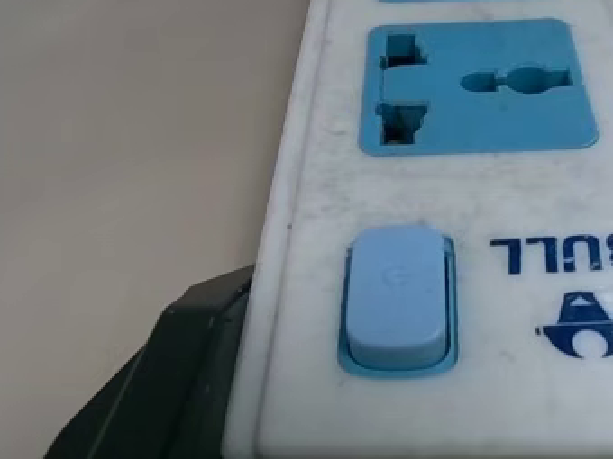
Along the camera's viewing axis, the spot at pixel (168, 441) is 2.5 inches out.
Along the camera's viewing axis, the spot at pixel (567, 283) is 2.9 inches out.
Along the camera's viewing axis, the spot at pixel (211, 382) is 2.8 inches out.
